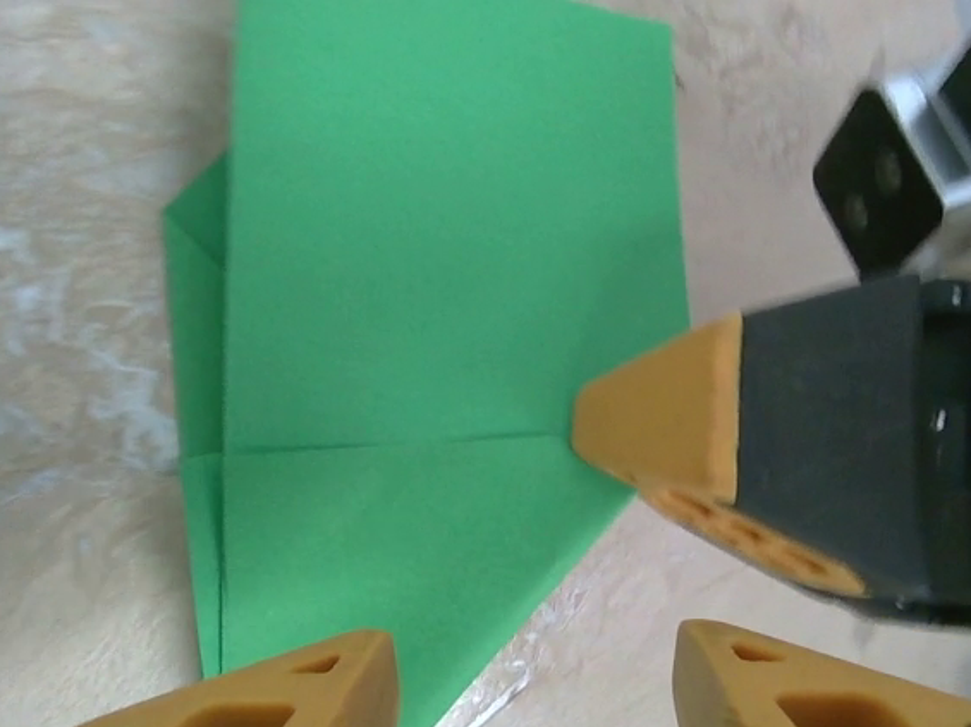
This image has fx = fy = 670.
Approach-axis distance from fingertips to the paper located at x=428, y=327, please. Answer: approx. 2.6 in
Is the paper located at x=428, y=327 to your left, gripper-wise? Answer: yep
